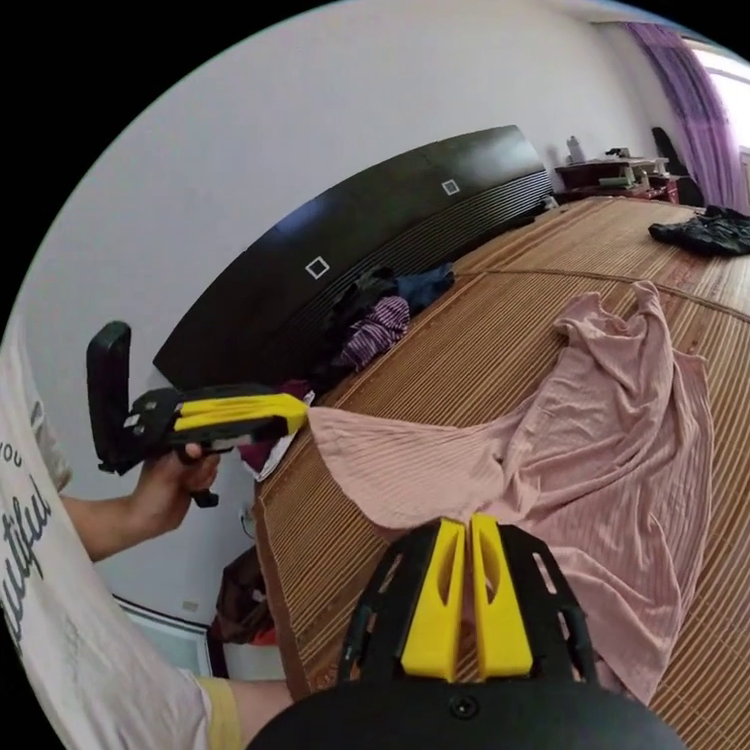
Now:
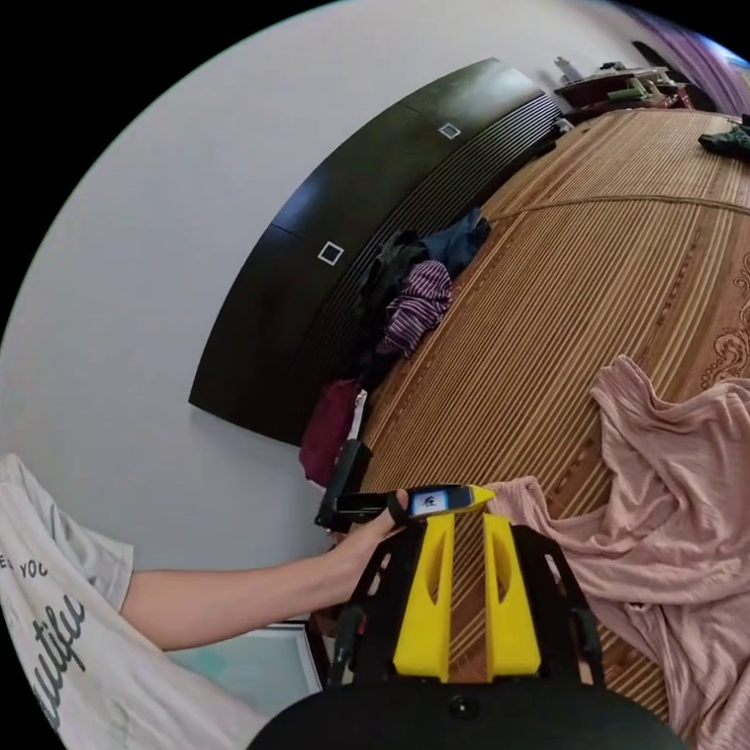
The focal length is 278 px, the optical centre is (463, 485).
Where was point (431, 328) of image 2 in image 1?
[383, 351]
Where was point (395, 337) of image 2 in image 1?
[351, 353]
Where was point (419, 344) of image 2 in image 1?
[369, 363]
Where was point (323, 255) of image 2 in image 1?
[310, 268]
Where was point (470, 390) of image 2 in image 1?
[400, 403]
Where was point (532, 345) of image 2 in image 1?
[456, 375]
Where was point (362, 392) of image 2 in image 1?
[311, 393]
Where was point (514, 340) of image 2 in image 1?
[443, 370]
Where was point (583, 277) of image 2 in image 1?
[507, 329]
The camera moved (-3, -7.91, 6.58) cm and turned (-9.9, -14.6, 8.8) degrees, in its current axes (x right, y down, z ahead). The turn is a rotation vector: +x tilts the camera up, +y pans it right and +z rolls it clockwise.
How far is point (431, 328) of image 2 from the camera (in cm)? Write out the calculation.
Same point in image 1: (383, 351)
Lens distortion: too large to triangulate
Depth by eye: about 52.1 cm
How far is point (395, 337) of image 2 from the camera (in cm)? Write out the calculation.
Same point in image 1: (351, 353)
Lens distortion: too large to triangulate
Depth by eye: about 54.4 cm
